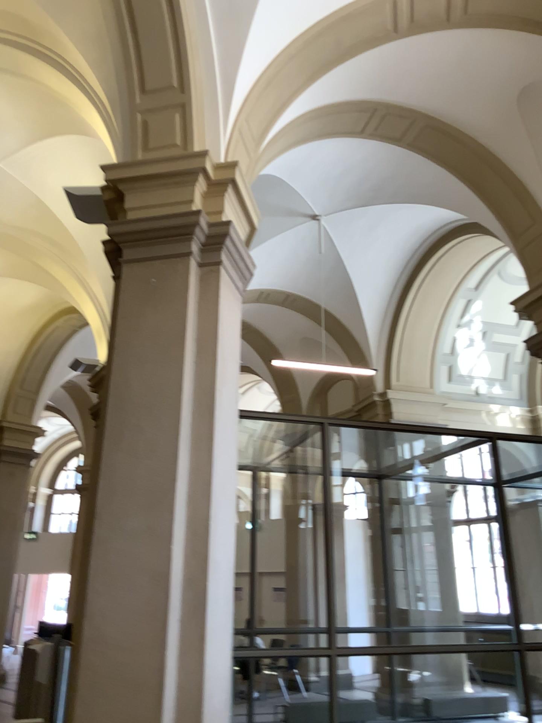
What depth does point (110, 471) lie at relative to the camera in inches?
155

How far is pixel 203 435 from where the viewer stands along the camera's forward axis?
4.07 meters

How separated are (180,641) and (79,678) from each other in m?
0.63

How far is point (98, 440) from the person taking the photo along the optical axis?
407 cm

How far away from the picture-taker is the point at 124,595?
362cm

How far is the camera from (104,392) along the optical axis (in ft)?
13.8

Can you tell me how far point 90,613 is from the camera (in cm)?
362

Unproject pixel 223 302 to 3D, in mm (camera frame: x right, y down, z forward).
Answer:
(-377, -440, 4594)

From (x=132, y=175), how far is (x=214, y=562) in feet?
9.61

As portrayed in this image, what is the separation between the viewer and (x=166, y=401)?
4020 millimetres

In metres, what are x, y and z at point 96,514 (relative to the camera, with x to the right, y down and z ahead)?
(-1.14, 0.99, 3.86)

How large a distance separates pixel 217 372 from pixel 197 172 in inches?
62.3

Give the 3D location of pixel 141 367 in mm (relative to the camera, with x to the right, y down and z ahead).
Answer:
(-906, 53, 4141)

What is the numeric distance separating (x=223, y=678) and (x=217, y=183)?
3.48 meters

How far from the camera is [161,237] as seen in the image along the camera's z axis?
4.48m

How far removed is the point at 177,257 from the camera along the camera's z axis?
445 cm
